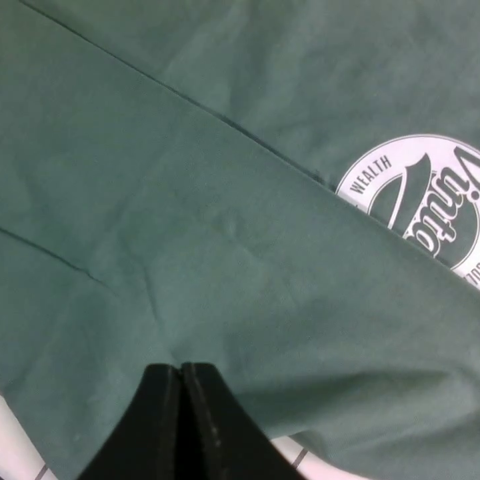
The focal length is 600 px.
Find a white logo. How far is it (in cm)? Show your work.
Pixel: (427, 184)
Edge pixels: (412, 242), (474, 148)
Size in pixels = √((474 - 412)² + (242 - 148)²) = 113 px
Actual size ≈ 5.2 cm
Distance from the camera = focal length · actual size / size in pixels = 600 · 5.2 / 113 = 27.6 cm
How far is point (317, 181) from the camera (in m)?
0.292
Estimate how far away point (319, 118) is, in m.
0.294
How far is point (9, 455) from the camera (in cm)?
31.0
